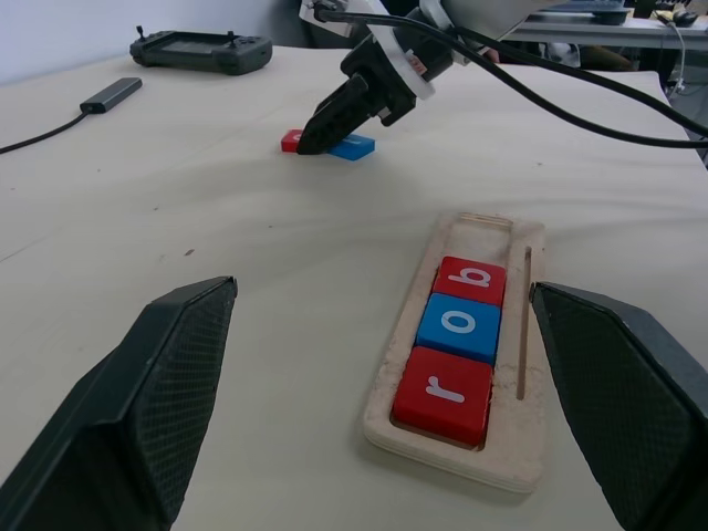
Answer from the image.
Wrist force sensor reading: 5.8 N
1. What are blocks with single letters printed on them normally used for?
They are normally used for spelling out words or learning letters.
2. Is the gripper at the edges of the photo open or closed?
It is open.
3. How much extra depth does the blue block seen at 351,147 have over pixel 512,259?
12.1 cm.
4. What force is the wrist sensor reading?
5.8 N
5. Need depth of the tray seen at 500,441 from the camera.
14.0 cm.
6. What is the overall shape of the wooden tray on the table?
A long rectangle with rounded corners
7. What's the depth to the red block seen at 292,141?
35.9 cm.
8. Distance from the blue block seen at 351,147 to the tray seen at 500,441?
26.0 cm.
